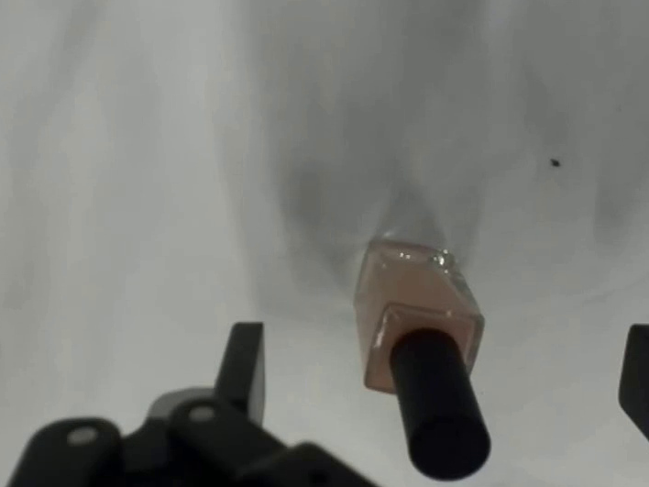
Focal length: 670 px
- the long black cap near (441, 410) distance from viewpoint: 14 centimetres
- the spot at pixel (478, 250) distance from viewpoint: 21 centimetres
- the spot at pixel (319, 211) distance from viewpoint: 20 centimetres
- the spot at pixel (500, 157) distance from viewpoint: 20 centimetres
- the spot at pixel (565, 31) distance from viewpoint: 18 centimetres
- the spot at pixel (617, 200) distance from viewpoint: 20 centimetres
